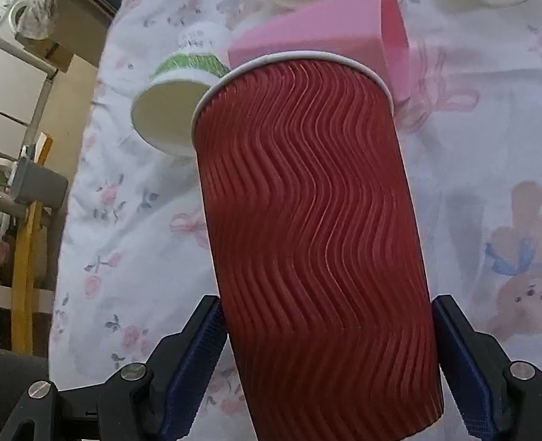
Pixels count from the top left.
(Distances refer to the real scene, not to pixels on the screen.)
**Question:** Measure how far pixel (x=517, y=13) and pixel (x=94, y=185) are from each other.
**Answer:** approx. 0.36 metres

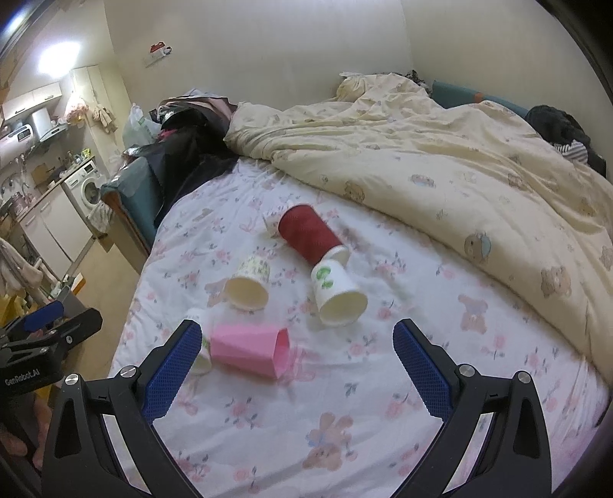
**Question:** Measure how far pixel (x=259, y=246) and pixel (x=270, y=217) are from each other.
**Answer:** approx. 0.06 metres

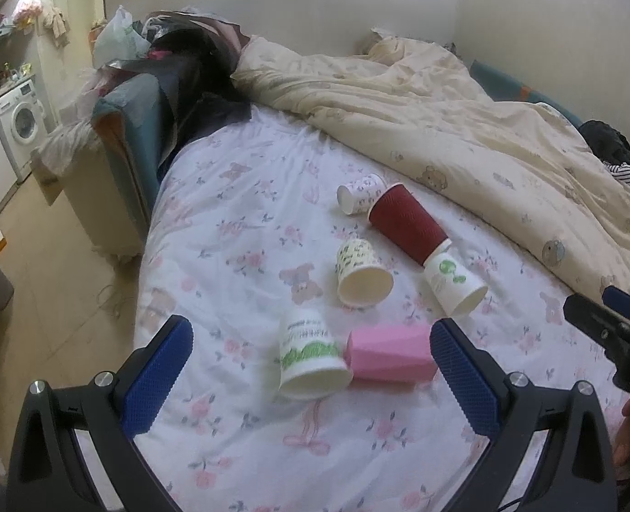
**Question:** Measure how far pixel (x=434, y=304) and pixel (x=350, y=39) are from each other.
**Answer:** approx. 1.46 metres

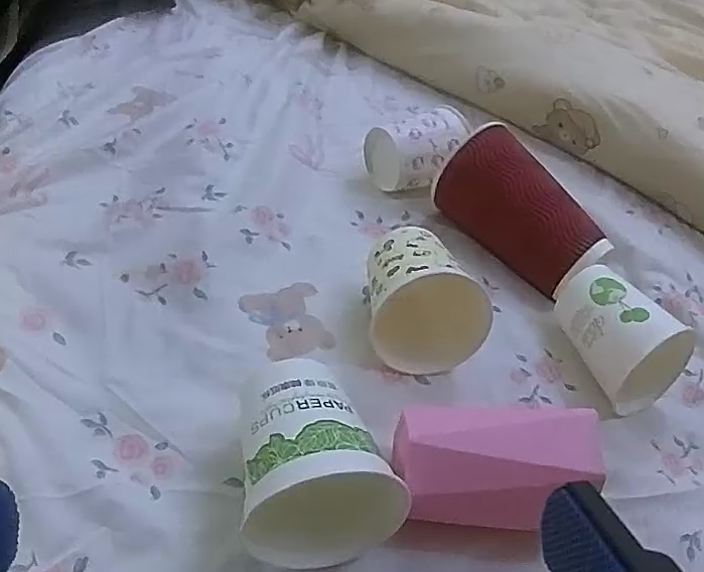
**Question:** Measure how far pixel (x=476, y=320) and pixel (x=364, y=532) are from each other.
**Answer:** approx. 0.14 metres

